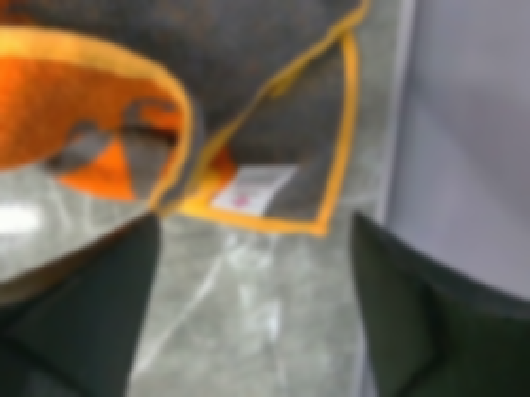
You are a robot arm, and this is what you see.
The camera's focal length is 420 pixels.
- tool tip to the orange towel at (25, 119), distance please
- ~7.8 centimetres.
